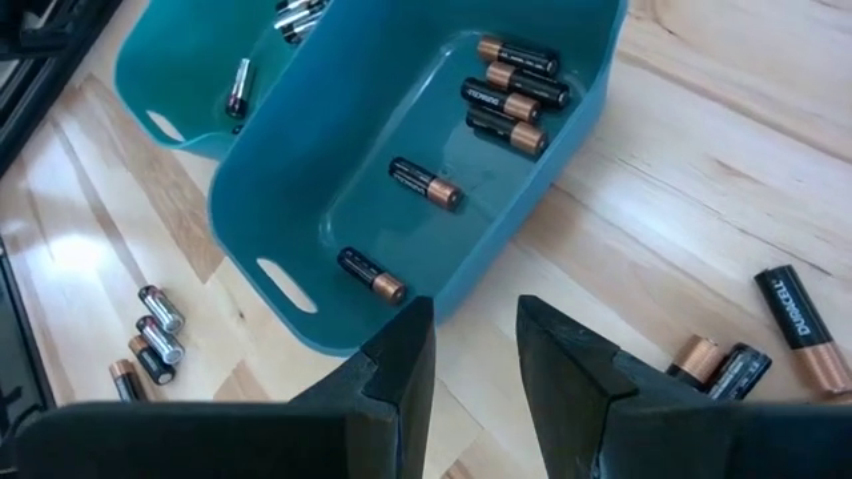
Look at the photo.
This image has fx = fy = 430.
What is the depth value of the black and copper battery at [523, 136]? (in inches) 9.1 inches
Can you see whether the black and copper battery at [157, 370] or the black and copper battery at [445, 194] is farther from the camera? the black and copper battery at [157, 370]
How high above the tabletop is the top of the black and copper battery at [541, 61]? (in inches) 0.7 inches
